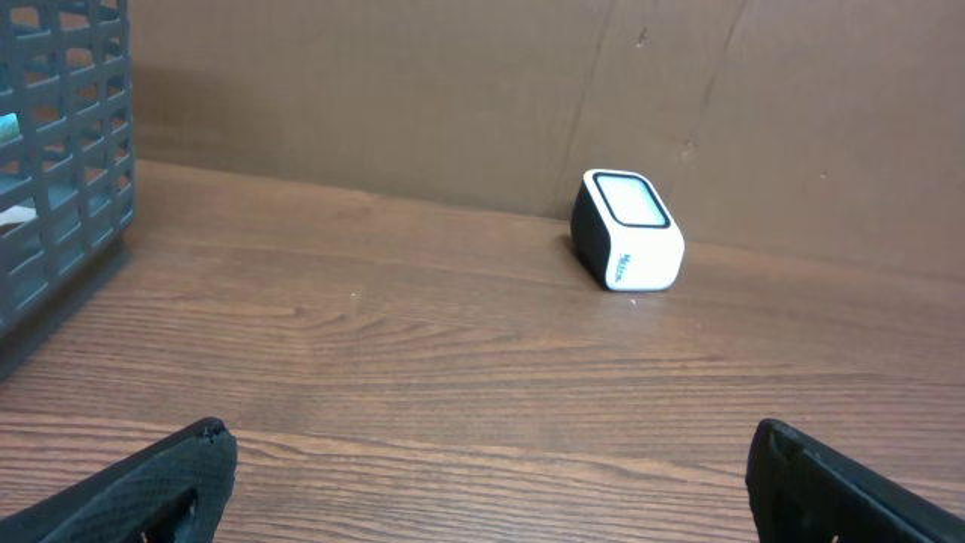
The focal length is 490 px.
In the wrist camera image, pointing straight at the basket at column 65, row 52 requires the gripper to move up.
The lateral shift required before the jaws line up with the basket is 230 mm left.
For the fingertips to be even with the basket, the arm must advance 221 mm.
